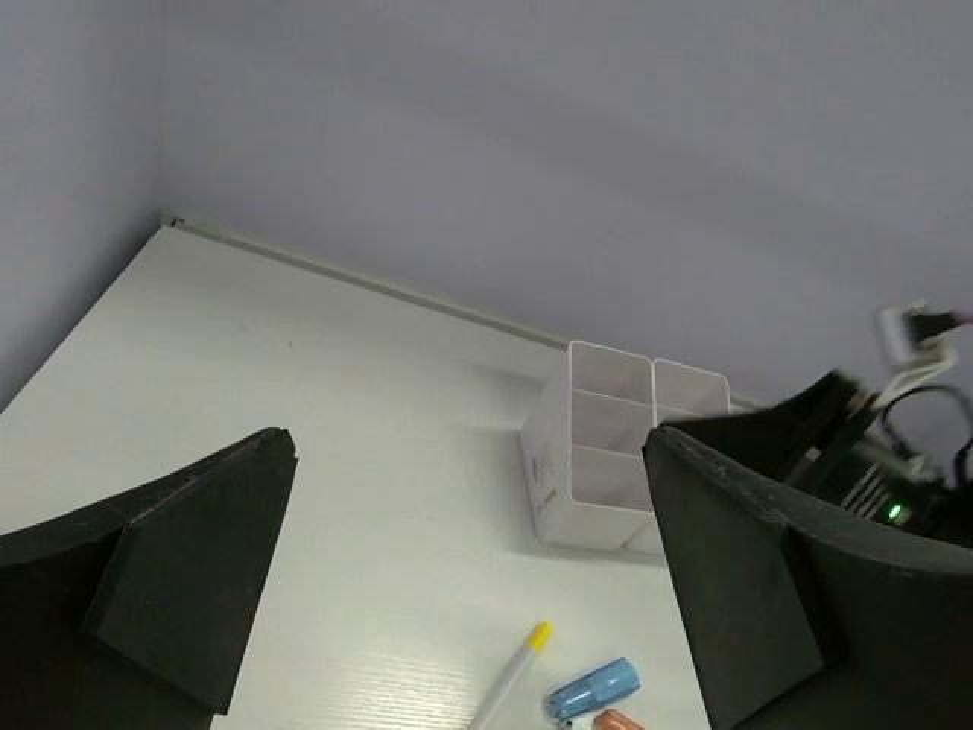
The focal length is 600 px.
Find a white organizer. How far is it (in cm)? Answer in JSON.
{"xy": [613, 510], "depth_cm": 52.9}
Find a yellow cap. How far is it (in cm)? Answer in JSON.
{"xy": [538, 637], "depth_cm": 48.7}
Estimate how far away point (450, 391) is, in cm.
66.3
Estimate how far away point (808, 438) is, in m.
0.35
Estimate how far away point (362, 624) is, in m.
0.45
